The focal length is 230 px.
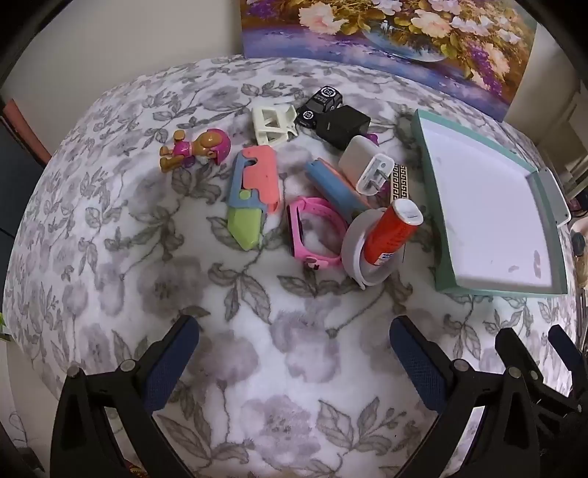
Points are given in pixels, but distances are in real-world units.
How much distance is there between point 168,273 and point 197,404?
0.12 meters

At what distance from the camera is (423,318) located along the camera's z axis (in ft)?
0.56

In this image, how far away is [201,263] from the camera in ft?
0.62

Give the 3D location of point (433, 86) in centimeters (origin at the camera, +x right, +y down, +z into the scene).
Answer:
(28.5, -33.7, 29.6)

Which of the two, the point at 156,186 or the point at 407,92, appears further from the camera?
the point at 407,92

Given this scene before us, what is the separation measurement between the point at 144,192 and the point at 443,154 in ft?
1.24

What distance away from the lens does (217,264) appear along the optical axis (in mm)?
188

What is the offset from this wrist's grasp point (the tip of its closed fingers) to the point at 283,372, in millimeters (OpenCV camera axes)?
(-8, 59, 28)

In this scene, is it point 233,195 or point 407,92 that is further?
point 407,92

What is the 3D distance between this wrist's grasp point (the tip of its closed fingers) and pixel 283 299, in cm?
4.8

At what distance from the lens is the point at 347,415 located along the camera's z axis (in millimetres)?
145

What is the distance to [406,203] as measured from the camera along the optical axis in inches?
4.88

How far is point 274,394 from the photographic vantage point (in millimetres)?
152

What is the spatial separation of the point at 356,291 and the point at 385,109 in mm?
256

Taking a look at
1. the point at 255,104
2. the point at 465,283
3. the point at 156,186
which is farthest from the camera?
the point at 255,104

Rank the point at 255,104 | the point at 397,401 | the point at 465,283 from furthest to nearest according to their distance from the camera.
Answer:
the point at 255,104, the point at 465,283, the point at 397,401

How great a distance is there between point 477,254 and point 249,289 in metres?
0.24

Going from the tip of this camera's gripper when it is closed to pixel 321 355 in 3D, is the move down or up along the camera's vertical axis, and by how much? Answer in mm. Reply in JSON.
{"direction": "down", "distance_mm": 46}

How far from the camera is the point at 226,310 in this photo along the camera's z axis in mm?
175

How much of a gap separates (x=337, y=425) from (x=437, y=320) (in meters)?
0.13

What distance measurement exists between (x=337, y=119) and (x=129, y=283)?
0.904ft

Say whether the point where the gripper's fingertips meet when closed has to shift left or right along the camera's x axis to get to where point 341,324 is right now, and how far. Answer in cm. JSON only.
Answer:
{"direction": "right", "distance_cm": 3.9}

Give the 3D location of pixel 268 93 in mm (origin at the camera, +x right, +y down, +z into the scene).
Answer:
(-37, -236, 272)

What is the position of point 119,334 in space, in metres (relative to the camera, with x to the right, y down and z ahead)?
(-0.172, 0.081, 0.164)

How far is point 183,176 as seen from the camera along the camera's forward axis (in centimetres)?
22.1

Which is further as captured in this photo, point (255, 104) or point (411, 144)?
point (255, 104)

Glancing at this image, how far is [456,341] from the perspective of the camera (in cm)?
16.0
